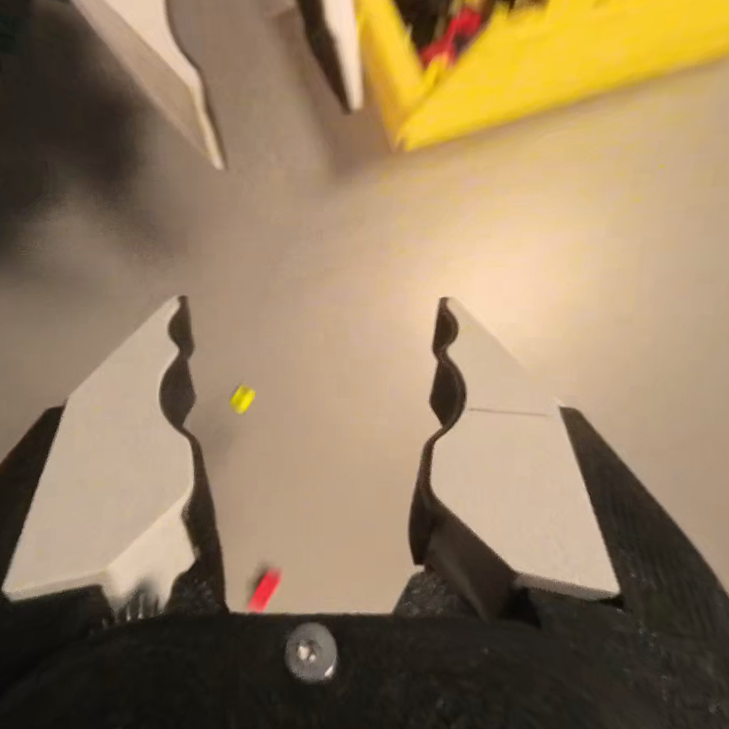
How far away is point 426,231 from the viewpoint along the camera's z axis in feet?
0.89

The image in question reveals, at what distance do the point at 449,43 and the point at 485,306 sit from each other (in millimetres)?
165

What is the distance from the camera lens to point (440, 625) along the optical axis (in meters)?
0.06

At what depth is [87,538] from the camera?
64mm

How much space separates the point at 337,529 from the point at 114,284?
17.9 cm

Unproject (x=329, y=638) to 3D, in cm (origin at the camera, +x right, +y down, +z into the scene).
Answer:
(-0.4, 3.1, 5.4)

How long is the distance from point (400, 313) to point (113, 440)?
20.2cm

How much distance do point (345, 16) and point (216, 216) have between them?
0.455 feet

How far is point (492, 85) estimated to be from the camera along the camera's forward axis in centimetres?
22.4

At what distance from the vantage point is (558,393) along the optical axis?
11.02 inches

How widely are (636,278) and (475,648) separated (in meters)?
0.30

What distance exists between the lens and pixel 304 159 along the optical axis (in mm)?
260

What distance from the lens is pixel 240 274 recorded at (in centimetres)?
24.6

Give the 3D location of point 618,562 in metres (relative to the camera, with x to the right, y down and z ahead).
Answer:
(0.034, 0.027, 0.069)

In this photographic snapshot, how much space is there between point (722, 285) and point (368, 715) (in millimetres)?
355

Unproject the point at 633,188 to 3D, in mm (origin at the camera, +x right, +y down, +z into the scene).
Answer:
(169, -115, 305)

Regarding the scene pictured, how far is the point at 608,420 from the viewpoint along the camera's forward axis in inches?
11.22

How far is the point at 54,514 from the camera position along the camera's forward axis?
6.6 centimetres
